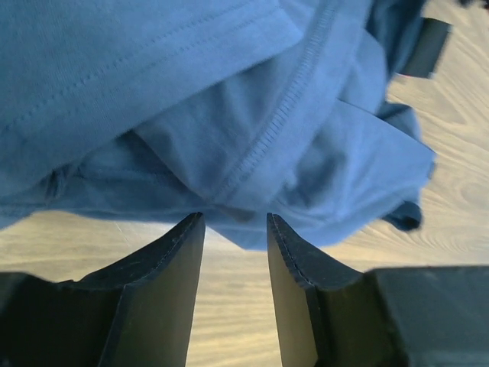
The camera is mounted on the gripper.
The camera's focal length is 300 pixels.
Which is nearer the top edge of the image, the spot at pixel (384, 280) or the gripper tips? the gripper tips
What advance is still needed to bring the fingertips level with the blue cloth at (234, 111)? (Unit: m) 0.020 metres
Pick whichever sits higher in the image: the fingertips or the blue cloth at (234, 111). the blue cloth at (234, 111)
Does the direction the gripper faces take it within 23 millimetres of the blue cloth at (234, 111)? no
